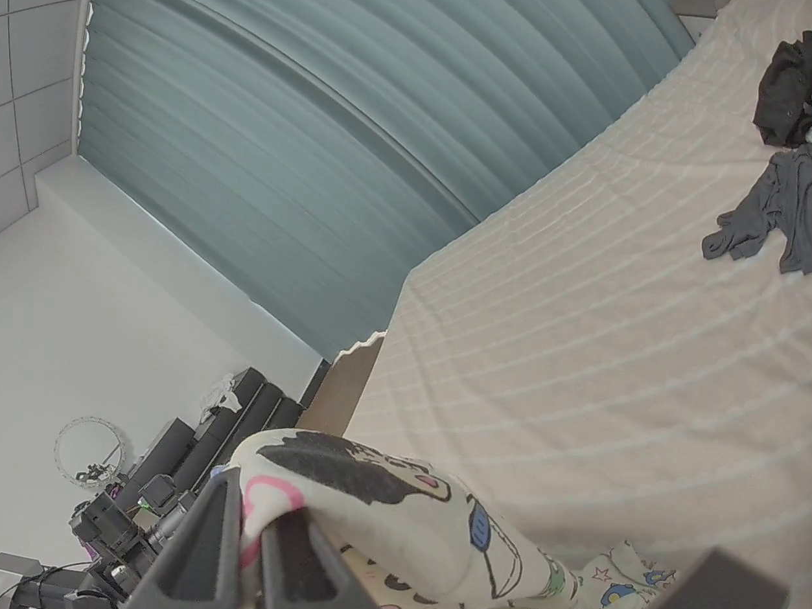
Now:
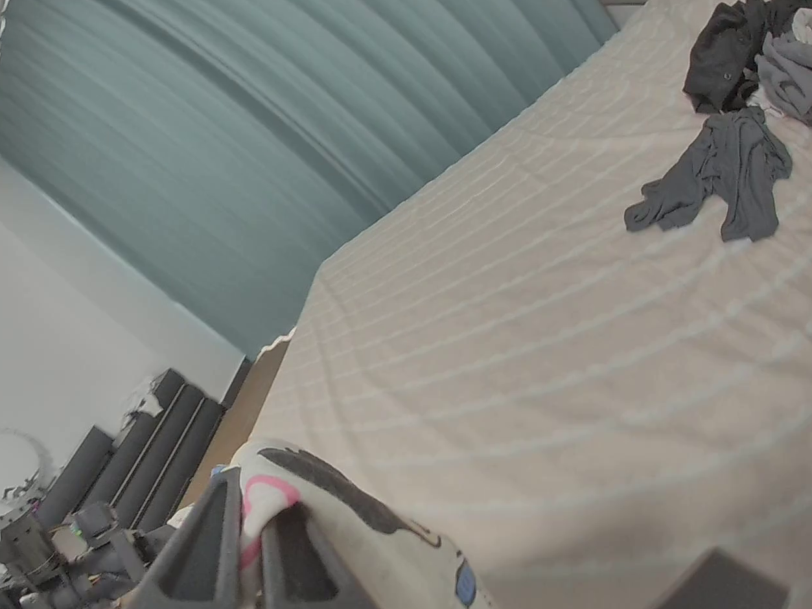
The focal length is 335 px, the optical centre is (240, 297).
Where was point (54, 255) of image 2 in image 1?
[142, 256]
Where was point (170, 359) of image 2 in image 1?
[251, 358]
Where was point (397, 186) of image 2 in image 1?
[486, 197]
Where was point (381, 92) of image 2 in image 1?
[469, 103]
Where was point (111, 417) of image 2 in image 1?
[192, 411]
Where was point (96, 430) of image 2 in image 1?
[178, 423]
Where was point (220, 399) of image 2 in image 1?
[298, 399]
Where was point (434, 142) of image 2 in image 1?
[523, 155]
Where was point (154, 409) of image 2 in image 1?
[234, 405]
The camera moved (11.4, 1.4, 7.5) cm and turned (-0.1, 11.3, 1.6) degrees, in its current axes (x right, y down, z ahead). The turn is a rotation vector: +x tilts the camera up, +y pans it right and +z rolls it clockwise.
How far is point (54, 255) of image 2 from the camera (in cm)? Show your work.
In image 1: (142, 256)
Lens distortion: too large to triangulate
Depth by eye ≈ 230.6 cm
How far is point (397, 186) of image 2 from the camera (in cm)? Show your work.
In image 1: (486, 197)
Lens distortion: too large to triangulate
Depth by eye ≈ 139.7 cm
